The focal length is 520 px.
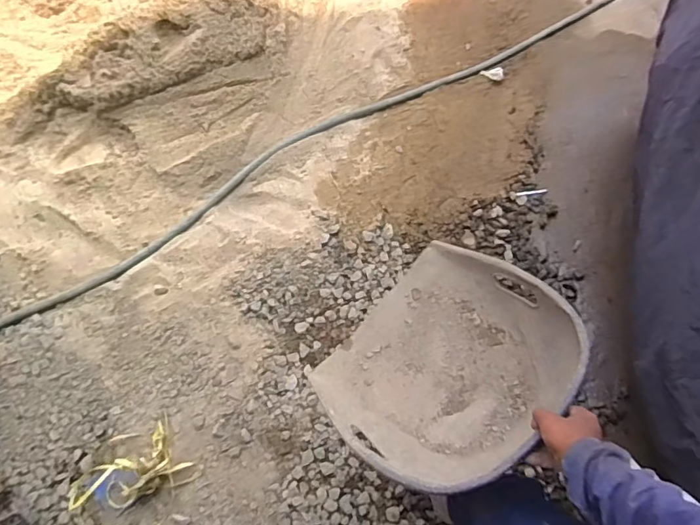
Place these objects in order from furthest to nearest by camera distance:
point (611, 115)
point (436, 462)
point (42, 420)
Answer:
point (611, 115)
point (42, 420)
point (436, 462)

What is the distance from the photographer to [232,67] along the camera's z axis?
156.9 cm

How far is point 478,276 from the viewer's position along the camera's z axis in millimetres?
934

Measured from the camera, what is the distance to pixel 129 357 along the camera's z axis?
144.2cm

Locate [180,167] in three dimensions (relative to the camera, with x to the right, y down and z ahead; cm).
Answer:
(-50.2, -28.1, 154.0)

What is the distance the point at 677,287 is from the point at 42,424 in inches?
62.11

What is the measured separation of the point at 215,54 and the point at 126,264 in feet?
2.190

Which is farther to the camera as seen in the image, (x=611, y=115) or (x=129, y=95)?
(x=611, y=115)

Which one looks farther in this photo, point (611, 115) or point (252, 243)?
point (611, 115)

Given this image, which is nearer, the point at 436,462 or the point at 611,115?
the point at 436,462

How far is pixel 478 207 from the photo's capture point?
5.399ft

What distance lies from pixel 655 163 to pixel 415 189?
0.672 m

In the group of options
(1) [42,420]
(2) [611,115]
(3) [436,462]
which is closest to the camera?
(3) [436,462]

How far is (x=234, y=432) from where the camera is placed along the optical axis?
4.529 feet

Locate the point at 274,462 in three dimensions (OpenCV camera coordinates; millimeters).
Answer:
(-198, 522, 1356)

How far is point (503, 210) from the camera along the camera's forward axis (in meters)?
1.645

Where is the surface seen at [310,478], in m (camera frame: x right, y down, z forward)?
(-0.101, 0.551, 1.329)

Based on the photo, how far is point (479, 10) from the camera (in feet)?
6.725

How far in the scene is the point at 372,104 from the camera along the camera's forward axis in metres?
1.767

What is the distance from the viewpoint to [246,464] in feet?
4.445

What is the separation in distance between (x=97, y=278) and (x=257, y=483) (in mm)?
725

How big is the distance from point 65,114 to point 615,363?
1.738m

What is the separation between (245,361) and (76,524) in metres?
0.582
